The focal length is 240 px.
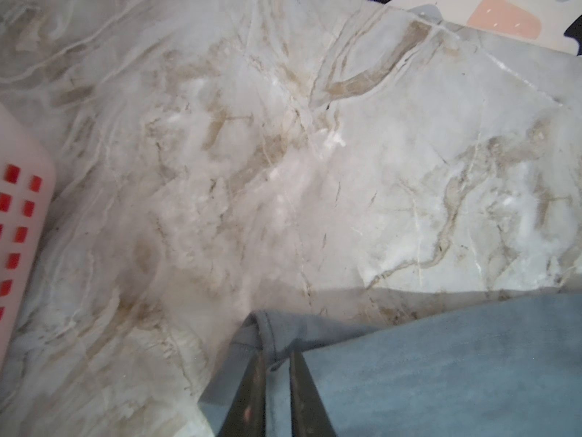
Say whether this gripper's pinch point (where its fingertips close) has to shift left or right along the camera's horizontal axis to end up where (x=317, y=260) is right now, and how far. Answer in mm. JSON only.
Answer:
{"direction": "right", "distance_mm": 20}

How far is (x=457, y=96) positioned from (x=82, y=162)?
225 mm

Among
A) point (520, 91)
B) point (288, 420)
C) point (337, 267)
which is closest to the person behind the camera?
point (288, 420)

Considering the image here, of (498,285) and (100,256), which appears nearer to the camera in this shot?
(100,256)

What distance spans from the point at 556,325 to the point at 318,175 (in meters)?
0.153

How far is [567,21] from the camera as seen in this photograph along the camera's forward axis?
0.190 metres

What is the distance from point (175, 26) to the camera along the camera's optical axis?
5.76 inches

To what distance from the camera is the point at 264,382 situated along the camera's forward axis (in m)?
0.081

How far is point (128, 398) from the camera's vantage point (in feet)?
0.368

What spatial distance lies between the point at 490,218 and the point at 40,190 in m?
0.240

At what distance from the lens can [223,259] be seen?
129 mm

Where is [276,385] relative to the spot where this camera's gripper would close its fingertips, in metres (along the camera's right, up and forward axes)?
(-0.001, -0.017, 0.017)

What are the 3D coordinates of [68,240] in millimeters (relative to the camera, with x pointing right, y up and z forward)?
(-115, -11, 120)

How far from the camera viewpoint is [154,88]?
138 mm

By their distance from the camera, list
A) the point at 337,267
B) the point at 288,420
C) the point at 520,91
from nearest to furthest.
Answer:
the point at 288,420, the point at 337,267, the point at 520,91

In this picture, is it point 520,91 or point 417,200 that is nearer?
point 417,200

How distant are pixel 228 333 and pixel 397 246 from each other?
0.339 feet

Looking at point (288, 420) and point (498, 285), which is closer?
point (288, 420)

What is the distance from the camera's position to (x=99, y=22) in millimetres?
140

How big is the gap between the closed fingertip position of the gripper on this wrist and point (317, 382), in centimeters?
3.7

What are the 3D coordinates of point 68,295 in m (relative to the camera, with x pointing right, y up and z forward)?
(-0.112, -0.036, 0.116)

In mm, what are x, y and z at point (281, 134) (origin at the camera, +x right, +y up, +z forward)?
(-6, 45, 145)

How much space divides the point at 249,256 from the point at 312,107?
0.090 metres

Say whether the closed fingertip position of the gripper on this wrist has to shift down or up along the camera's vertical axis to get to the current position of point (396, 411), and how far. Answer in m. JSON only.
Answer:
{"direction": "down", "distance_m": 0.037}

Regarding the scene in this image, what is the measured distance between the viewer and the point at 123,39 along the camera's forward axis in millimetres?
140

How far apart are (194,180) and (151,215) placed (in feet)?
0.092

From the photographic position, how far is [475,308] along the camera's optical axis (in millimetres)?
137
